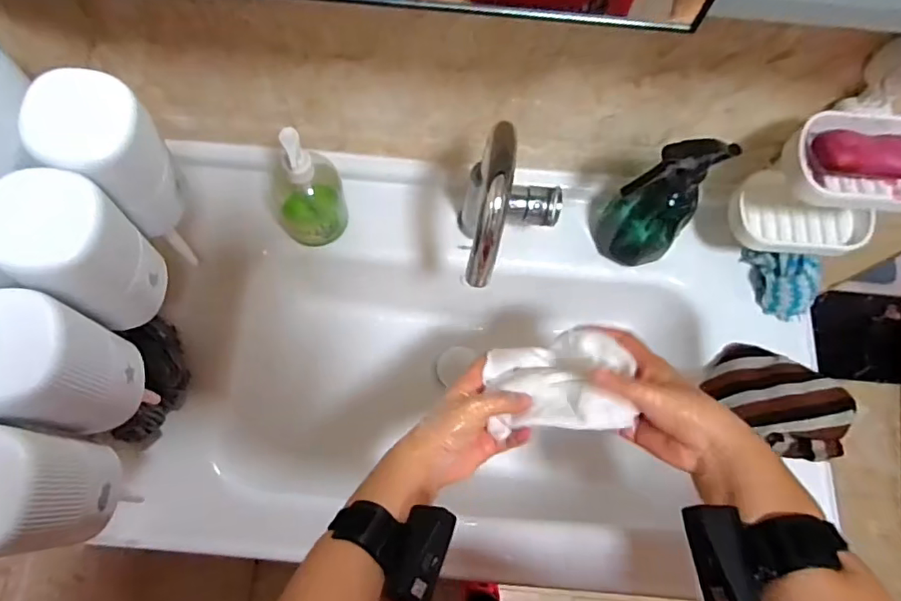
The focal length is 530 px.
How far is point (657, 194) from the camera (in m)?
0.53
